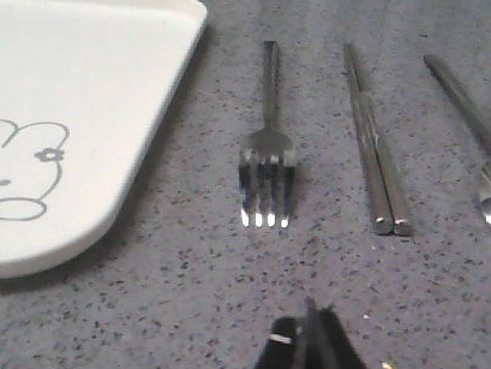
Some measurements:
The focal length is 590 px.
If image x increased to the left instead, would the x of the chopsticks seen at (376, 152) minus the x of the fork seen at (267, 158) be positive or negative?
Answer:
Negative
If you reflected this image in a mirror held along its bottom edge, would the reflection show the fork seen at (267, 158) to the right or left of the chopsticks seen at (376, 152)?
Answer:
Left
